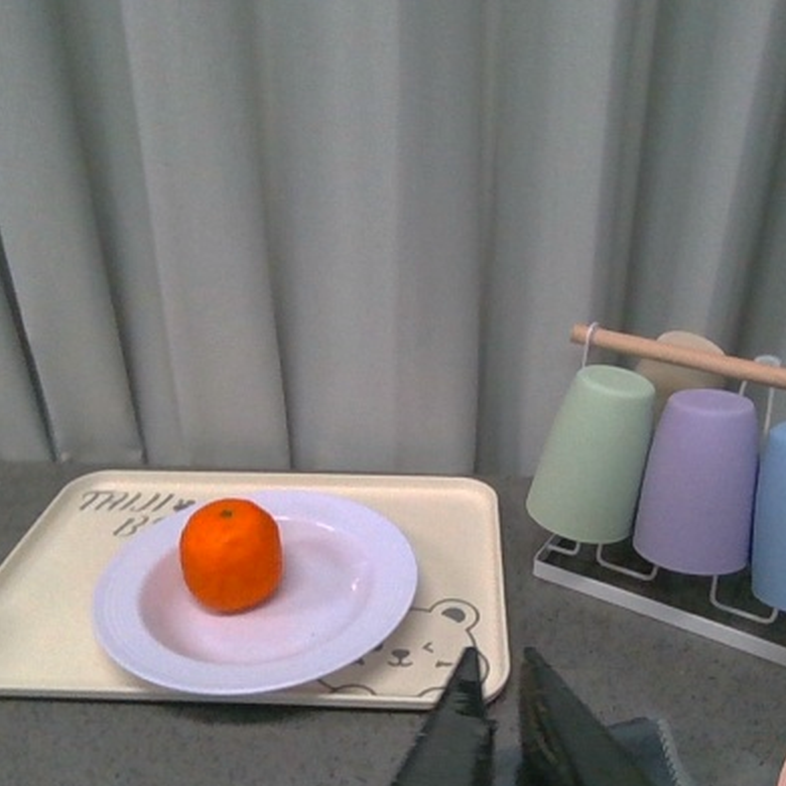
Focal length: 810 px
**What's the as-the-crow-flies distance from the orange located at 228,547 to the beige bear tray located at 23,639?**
~16.4 cm

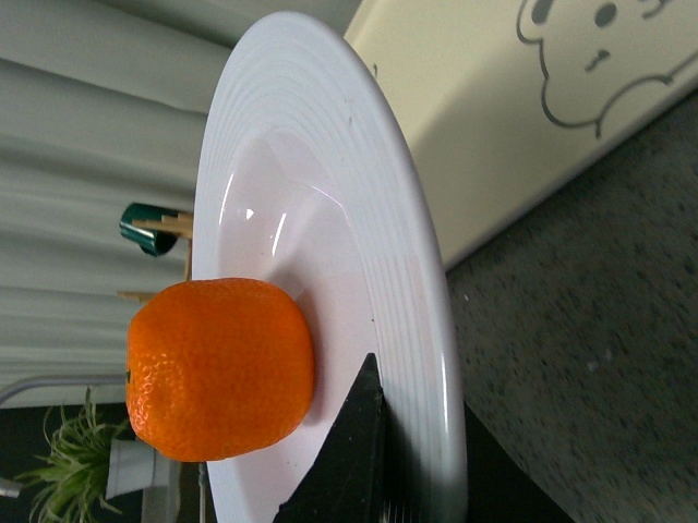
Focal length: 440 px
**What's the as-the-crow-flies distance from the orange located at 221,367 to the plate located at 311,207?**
~6.5 cm

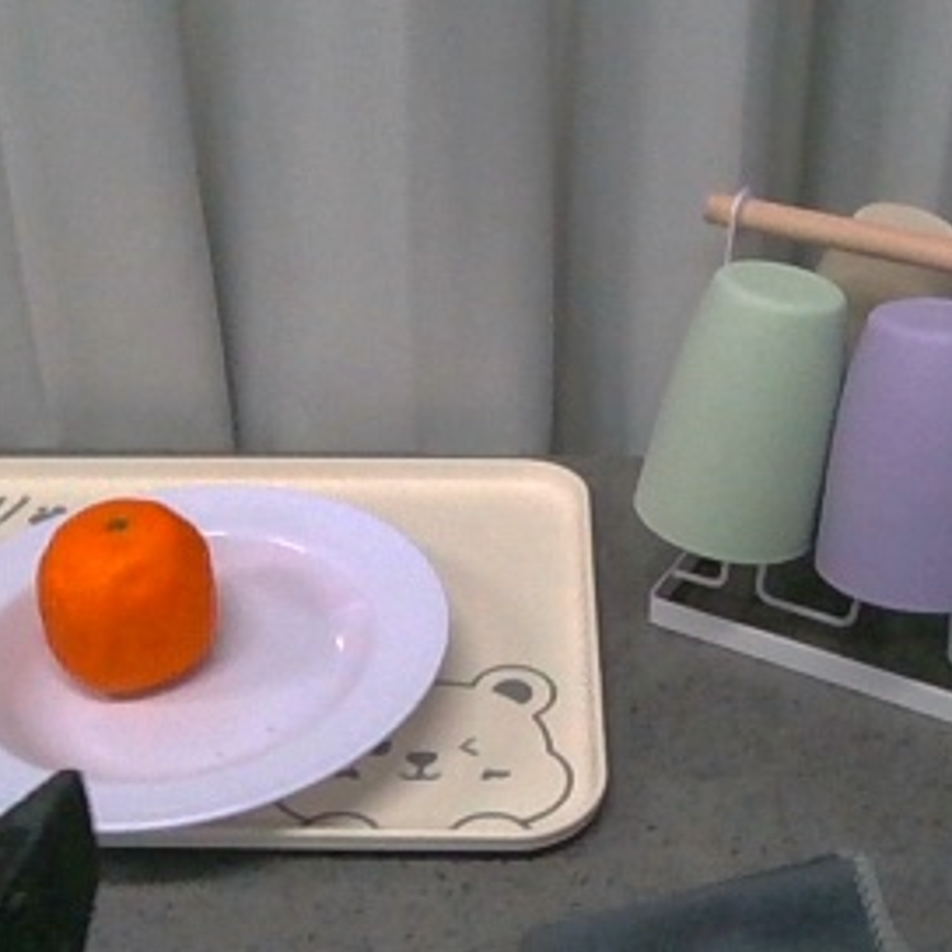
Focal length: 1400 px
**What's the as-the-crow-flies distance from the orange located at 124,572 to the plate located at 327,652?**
~9.7 cm

